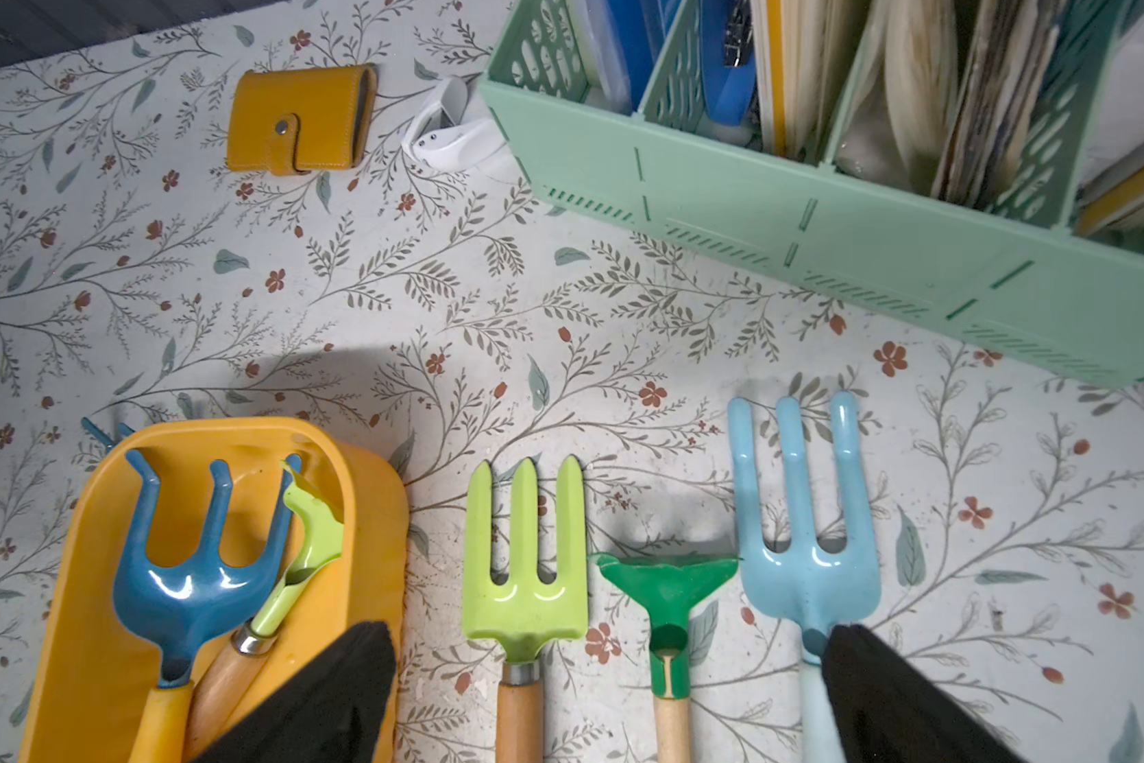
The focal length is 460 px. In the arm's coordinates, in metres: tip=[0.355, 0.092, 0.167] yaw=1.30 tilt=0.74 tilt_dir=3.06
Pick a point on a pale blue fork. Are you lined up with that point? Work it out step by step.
Pale blue fork: pixel (806, 573)
Where the gripper would land if it went straight down: (666, 570)
Offset right in the picture ~ 0.069 m
Offset up in the picture ~ -0.001 m
Picture right, in the arm's axes = (cos(yaw), sin(yaw)) = (cos(1.30), sin(1.30)) = (0.267, 0.964)
Picture up, in the arm's axes = (-sin(yaw), cos(yaw)) = (-0.964, 0.267)
Move = offset right * picture right + offset up * picture up = 0.069 * (0.267, 0.964) + (-0.001) * (-0.964, 0.267) = (0.019, 0.066) m
Goal = tip + move = (0.355, 0.092) + (0.019, 0.066) = (0.374, 0.158) m
Distance to move = sqrt(0.019**2 + 0.066**2) = 0.069 m
Lined up (within 0.02 m)? 0.069 >= 0.02, so no
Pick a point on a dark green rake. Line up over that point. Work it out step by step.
Dark green rake: pixel (665, 587)
Where the gripper would land if it went straight down: (666, 570)
Offset right in the picture ~ -0.001 m
Offset up in the picture ~ -0.009 m
Picture right, in the arm's axes = (cos(yaw), sin(yaw)) = (cos(1.30), sin(1.30)) = (0.267, 0.964)
Picture up, in the arm's axes = (-sin(yaw), cos(yaw)) = (-0.964, 0.267)
Move = offset right * picture right + offset up * picture up = -0.001 * (0.267, 0.964) + (-0.009) * (-0.964, 0.267) = (0.008, -0.003) m
Goal = tip + move = (0.355, 0.092) + (0.008, -0.003) = (0.363, 0.089) m
Distance to move = sqrt(0.008**2 + (-0.003)**2) = 0.009 m
Lined up before moving (within 0.02 m)? 0.009 < 0.02, so yes
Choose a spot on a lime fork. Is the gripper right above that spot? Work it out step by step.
Lime fork: pixel (522, 587)
Where the gripper would land if it went straight down: (666, 570)
Offset right in the picture ~ -0.080 m
Offset up in the picture ~ -0.011 m
Picture right, in the arm's axes = (cos(yaw), sin(yaw)) = (cos(1.30), sin(1.30)) = (0.267, 0.964)
Picture up, in the arm's axes = (-sin(yaw), cos(yaw)) = (-0.964, 0.267)
Move = offset right * picture right + offset up * picture up = -0.080 * (0.267, 0.964) + (-0.011) * (-0.964, 0.267) = (-0.011, -0.080) m
Goal = tip + move = (0.355, 0.092) + (-0.011, -0.080) = (0.344, 0.012) m
Distance to move = sqrt((-0.011)**2 + (-0.080)**2) = 0.081 m
Lined up (within 0.02 m)? 0.081 >= 0.02, so no
